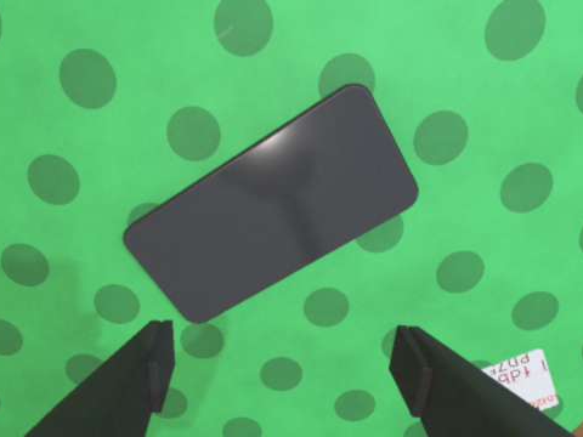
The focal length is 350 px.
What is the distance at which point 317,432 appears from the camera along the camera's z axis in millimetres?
261

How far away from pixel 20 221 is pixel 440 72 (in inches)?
9.72

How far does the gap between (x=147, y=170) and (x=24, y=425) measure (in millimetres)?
218

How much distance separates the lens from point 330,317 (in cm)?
23.0

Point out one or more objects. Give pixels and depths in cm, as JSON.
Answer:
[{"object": "phone", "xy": [276, 206], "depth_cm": 19.4}]

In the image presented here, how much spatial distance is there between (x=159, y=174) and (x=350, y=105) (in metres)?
0.11

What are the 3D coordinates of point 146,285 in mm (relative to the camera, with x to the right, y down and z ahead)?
(-91, 42, 211)

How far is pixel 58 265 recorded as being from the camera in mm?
202

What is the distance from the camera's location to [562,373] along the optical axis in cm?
25.9

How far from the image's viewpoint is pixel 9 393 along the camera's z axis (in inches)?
9.00

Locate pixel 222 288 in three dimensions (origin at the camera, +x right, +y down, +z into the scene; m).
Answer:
(-0.042, 0.042, 0.207)

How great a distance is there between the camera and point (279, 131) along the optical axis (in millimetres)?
181

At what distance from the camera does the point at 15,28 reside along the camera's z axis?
0.16m

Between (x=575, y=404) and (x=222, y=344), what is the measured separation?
254 mm

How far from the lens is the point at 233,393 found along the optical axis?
24.4 centimetres
